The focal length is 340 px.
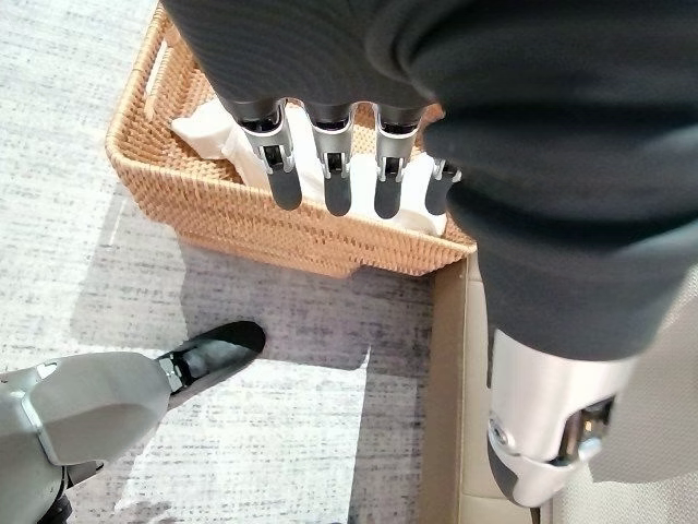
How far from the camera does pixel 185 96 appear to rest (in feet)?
1.379

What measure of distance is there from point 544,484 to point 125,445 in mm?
257

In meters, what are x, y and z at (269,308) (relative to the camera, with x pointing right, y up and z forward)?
(-0.130, -0.040, 0.508)

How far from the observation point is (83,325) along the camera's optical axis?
1.422ft

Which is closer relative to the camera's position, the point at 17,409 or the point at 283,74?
the point at 283,74

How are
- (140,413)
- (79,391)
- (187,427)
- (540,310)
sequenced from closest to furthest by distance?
(540,310) < (79,391) < (140,413) < (187,427)

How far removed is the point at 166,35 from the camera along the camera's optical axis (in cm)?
34.3

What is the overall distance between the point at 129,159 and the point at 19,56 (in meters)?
0.437

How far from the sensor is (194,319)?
0.474 m

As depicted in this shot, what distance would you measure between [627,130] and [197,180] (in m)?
0.316

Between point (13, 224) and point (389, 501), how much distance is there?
635 millimetres

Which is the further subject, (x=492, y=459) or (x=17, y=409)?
(x=17, y=409)

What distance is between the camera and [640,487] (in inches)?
10.40

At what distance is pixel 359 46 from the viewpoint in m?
0.065

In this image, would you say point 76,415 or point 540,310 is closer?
point 540,310

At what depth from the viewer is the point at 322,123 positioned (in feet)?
0.433

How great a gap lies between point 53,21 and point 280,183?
2.203 feet

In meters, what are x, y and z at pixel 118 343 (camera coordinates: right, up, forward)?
(-0.309, -0.080, 0.439)

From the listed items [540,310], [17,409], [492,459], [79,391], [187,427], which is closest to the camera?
[540,310]

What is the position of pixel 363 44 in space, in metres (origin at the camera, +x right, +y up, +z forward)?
(0.001, 0.044, 0.063)

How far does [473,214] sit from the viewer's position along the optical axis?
0.209ft

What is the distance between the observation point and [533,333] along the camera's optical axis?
0.209ft

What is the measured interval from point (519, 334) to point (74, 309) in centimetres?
54.0
